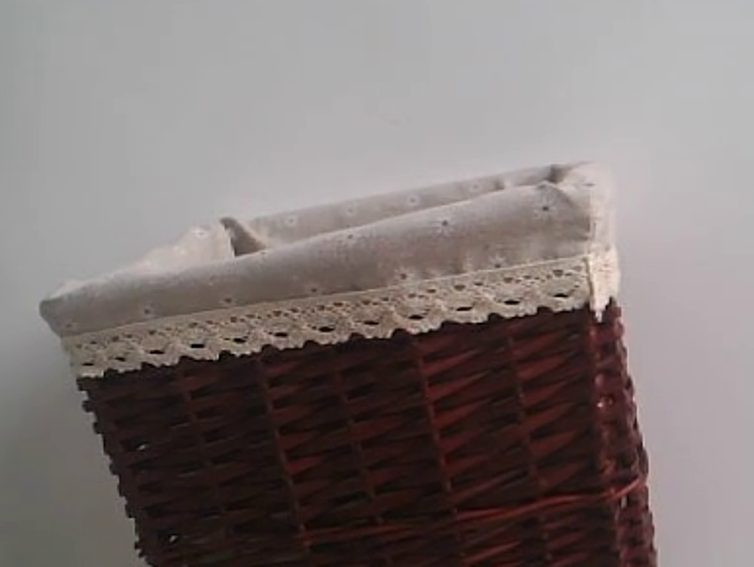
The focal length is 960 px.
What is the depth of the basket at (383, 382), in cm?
53.9
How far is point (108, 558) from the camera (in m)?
0.856
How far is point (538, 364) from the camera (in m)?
0.479
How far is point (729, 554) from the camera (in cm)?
73.3
